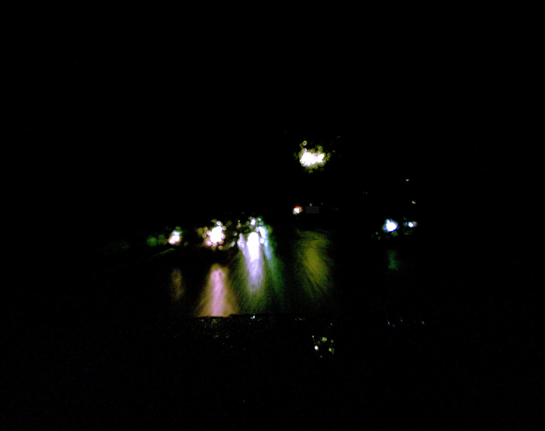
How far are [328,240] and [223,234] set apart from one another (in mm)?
7092

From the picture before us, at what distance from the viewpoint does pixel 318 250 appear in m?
8.19

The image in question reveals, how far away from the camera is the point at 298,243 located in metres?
10.3

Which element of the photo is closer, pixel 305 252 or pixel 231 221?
pixel 305 252

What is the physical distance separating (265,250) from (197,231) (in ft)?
10.0

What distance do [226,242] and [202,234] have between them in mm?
1367

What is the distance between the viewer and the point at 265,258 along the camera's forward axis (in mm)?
7069

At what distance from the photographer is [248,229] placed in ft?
56.1

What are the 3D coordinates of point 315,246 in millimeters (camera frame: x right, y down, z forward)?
(2019, 1367, 9198)

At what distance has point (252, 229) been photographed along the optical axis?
1752 cm

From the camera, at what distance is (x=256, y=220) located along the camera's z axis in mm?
17422

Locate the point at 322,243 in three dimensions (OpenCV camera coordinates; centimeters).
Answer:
(253, 134, 997)

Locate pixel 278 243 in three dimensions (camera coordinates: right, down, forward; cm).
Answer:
(29, 140, 1055)

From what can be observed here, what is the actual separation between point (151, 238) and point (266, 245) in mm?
5490

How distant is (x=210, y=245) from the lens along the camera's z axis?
6.79 m

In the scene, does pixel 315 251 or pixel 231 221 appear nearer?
pixel 315 251

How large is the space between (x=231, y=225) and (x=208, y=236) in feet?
7.08

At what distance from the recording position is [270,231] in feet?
58.1

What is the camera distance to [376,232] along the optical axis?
883 cm

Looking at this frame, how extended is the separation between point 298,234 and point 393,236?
6.58 metres
